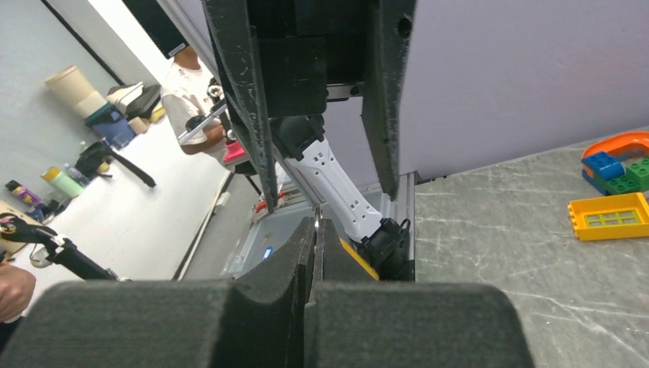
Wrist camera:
true distance the surface at (409, 247) to the surface at (528, 21): 49.1 centimeters
depth of the surface at (528, 21): 60.6 centimeters
point-to-point distance the surface at (567, 142)–the surface at (129, 66): 323.2 centimeters
the surface at (409, 247) camera range: 72.2 centimeters
the surface at (631, 202) observed depth: 54.6 centimeters
proximity winner the surface at (513, 72) vs the surface at (129, 66): the surface at (513, 72)
